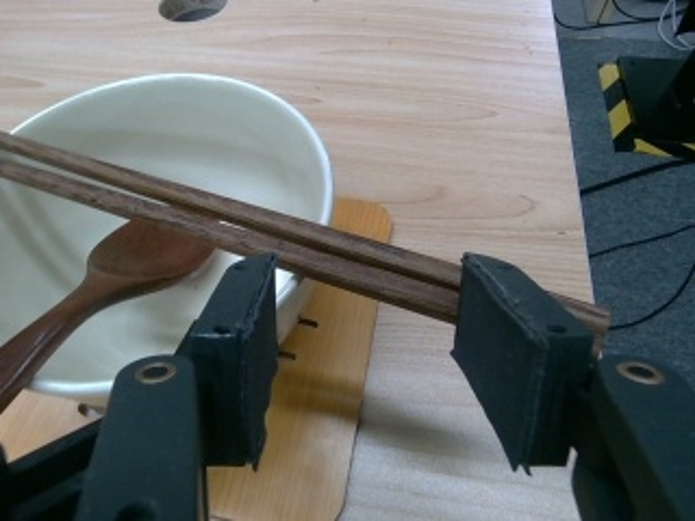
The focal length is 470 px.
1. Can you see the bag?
no
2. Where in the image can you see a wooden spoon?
(85, 294)
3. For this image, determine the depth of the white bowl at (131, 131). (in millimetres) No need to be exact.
179 mm
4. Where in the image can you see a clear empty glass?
No clear empty glass in view, so I can't say.
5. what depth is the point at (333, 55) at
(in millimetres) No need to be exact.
295 mm
